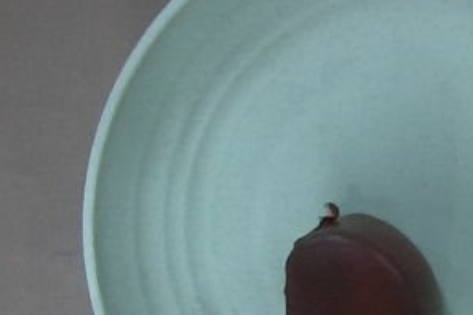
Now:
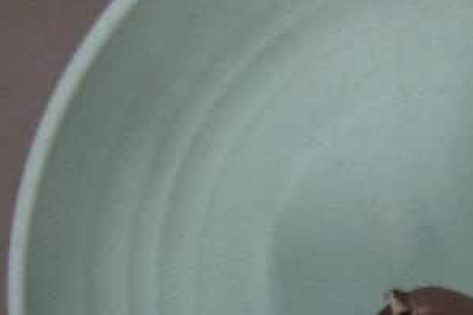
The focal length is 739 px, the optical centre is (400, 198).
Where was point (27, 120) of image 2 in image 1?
[102, 89]
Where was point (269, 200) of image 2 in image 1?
[268, 153]
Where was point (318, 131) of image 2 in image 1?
[306, 104]
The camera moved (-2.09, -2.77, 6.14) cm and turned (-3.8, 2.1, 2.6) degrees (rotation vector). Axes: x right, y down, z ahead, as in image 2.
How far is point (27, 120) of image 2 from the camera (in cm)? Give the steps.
Same point in image 1: (102, 89)
Lens distortion: small
With the camera's turn undone = (102, 89) rotated by (3.8, -2.1, -2.6) degrees = (60, 51)
Disparity in y = 51 - 120 = -69 px
Pixels from centre = 51 - 198 = -147 px
Depth = (focal length · move down - pixels from centre · move ahead) / disparity = (739 · (-2.77) - (-147) · 6.14) / (-69) = (-2047.03 - (-902.58)) / (-69) = -1144.45 / (-69) = 16.6 cm
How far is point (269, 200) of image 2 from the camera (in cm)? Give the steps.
Same point in image 1: (268, 153)
Lens distortion: small
With the camera's turn undone = (268, 153) rotated by (3.8, -2.1, -2.6) degrees = (236, 110)
Disparity in y = 110 - 200 = -90 px
Pixels from centre = 110 - 198 = -88 px
Depth = (focal length · move down - pixels from centre · move ahead) / disparity = (739 · (-2.77) - (-88) · 6.14) / (-90) = (-2047.03 - (-540.32)) / (-90) = -1506.71 / (-90) = 16.7 cm
